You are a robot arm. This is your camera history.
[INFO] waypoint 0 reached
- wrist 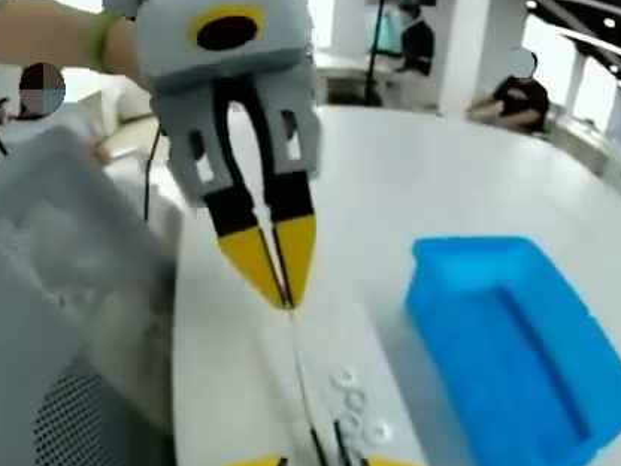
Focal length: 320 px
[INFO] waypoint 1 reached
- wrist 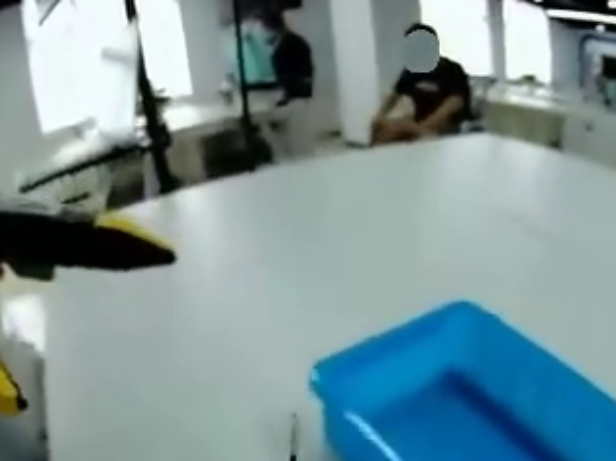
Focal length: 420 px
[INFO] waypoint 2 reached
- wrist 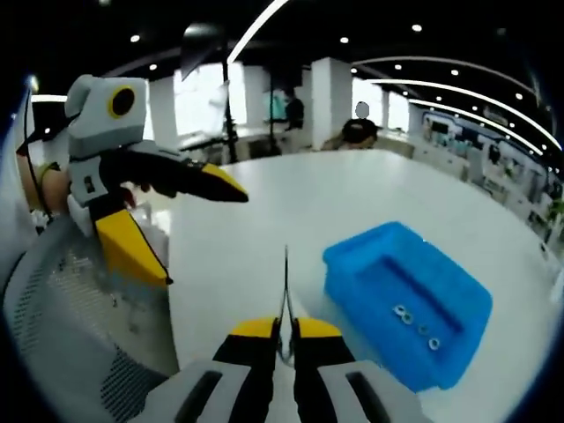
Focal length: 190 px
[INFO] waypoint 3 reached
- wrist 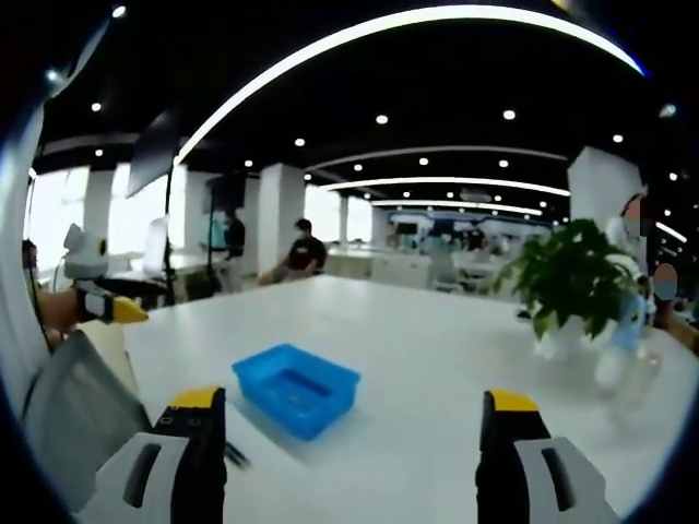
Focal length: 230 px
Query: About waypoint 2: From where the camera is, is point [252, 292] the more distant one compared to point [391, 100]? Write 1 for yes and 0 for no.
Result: 0
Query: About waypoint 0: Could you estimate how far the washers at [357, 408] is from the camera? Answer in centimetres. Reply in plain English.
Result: 15.8 cm or so.
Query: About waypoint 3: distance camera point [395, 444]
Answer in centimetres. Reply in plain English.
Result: About 23.8 cm from the camera.
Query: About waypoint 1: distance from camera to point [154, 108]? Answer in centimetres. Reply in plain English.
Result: Looks like 88.6 cm.
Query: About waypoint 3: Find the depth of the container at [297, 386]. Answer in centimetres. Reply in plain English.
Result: It's about 35.5 cm away.
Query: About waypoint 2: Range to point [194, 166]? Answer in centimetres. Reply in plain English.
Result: It's 14.3 cm away.
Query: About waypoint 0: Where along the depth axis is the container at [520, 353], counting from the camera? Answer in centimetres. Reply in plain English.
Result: Depth: 18.7 cm.
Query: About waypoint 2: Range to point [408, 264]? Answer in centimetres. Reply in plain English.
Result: About 19.2 cm from the camera.
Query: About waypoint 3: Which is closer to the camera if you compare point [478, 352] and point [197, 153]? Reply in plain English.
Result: The closer one is point [478, 352].
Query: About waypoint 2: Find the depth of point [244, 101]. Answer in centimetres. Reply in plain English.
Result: About 342.0 cm from the camera.
